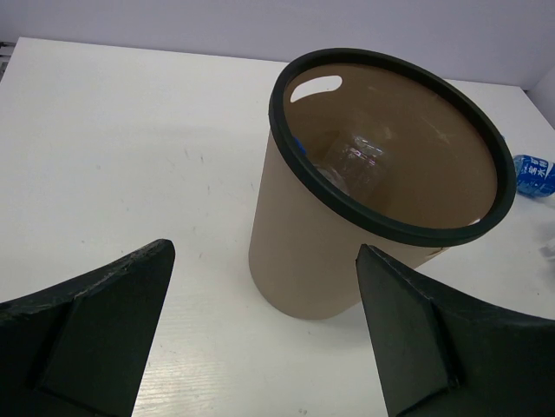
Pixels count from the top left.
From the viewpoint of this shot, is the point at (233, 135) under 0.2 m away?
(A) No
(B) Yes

A

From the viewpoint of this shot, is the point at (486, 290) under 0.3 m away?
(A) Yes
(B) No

B

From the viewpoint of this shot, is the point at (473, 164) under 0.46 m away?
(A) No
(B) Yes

B

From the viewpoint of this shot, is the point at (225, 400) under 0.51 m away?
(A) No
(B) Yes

B

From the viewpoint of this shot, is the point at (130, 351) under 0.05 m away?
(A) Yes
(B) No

B

